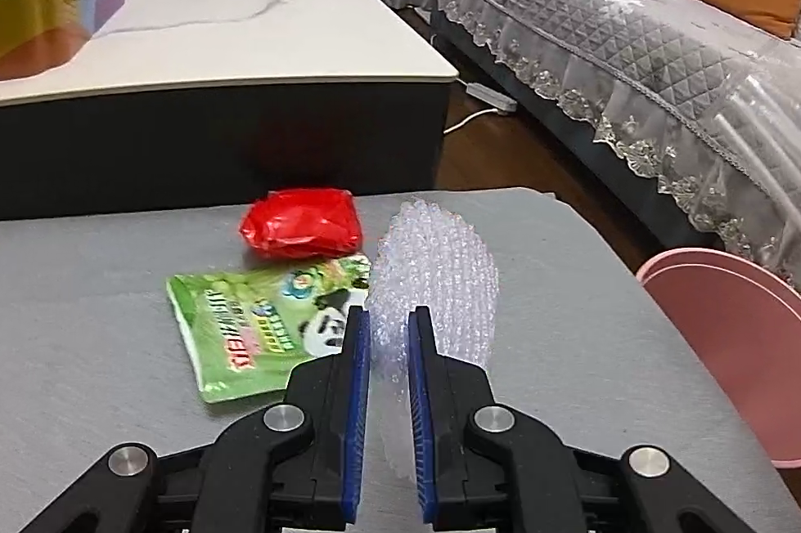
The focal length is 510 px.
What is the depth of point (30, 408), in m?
0.199
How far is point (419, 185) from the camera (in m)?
0.403
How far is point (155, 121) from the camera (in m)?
0.311
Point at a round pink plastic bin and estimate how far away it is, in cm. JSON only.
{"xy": [769, 350], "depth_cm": 40.4}
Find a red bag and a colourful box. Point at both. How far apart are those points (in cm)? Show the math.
Red bag: pixel (292, 225), depth ~ 30.6 cm
Colourful box: pixel (15, 29), depth ~ 27.5 cm
Gap in the image plane ~ 25.2 cm
Depth gap = 30.6 - 27.5 = 3.1 cm
Straight-line distance = sqrt(gap in the image plane**2 + depth gap**2) = sqrt(25.2**2 + 3.1**2) = 25.4 cm
